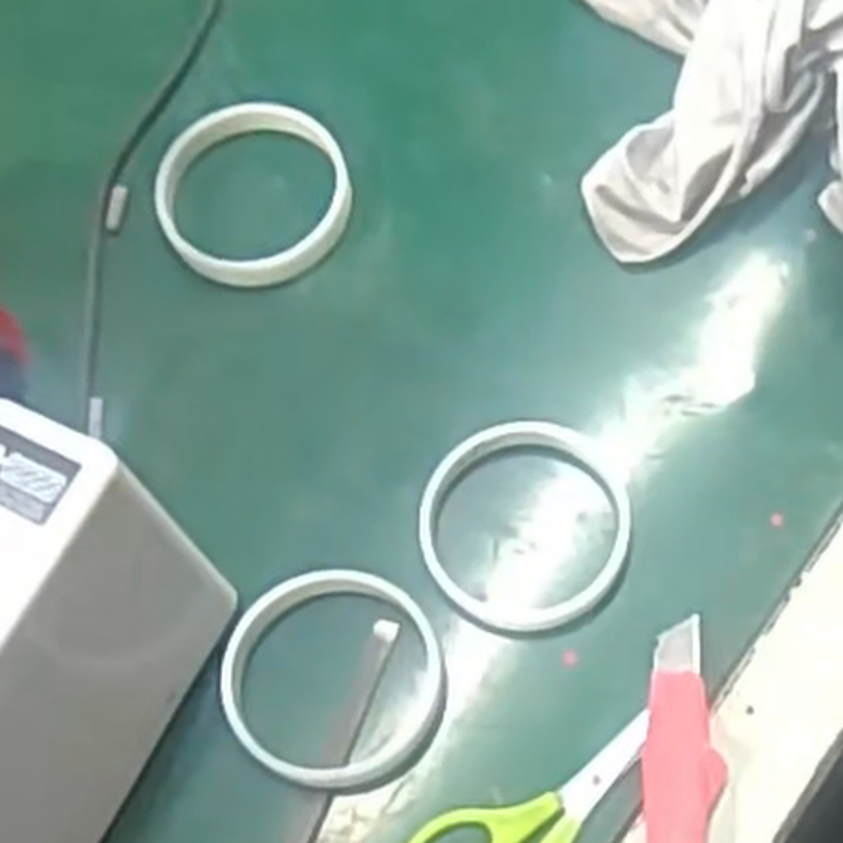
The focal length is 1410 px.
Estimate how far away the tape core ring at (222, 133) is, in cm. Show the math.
Edge pixels: (153, 194), (352, 194)
Real span ≈ 8.8 cm
Span in the image = 352 − 153 = 199 px
Depth = focal length × real span / span in the image = 1410 × 8.8 / 199 = 62.4 cm
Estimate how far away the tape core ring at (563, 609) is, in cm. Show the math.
Edge pixels: (524, 420), (524, 635)
Real span ≈ 8.6 cm
Span in the image = 635 − 420 = 215 px
Depth = focal length × real span / span in the image = 1410 × 8.6 / 215 = 56.4 cm
